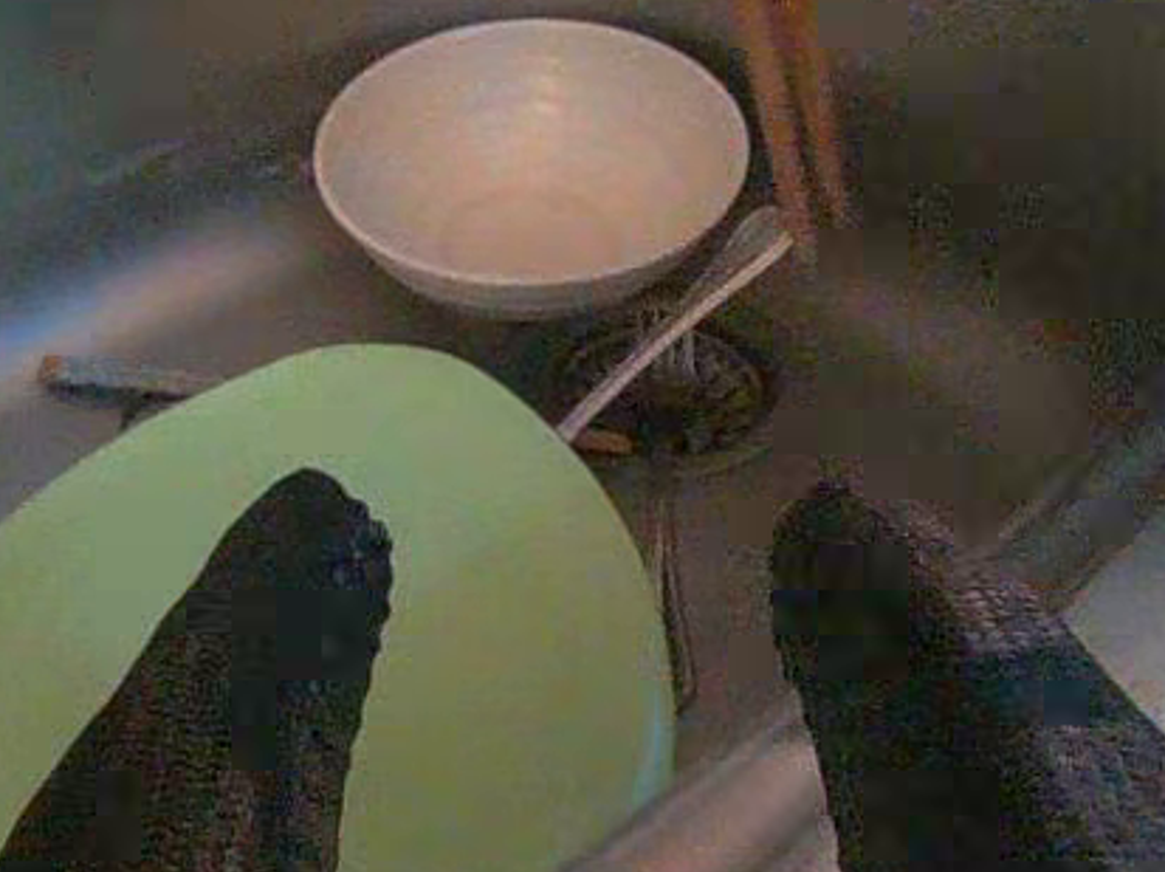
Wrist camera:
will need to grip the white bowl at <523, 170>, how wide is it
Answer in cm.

Approx. 15.5 cm.

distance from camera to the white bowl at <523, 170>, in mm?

Approx. 423 mm.

